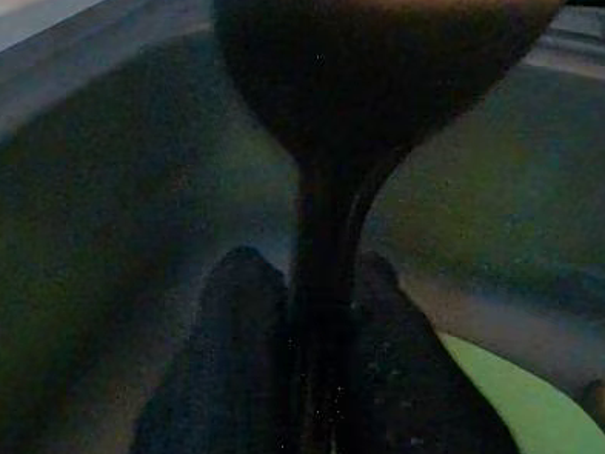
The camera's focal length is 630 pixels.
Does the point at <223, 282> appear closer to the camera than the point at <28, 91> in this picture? Yep
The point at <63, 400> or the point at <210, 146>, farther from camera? The point at <210, 146>
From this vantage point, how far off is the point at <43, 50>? Roughly 248 mm
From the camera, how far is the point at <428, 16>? Roughly 78 mm
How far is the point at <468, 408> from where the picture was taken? Roughly 65 mm
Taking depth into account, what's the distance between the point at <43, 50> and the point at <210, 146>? Roughly 95 mm
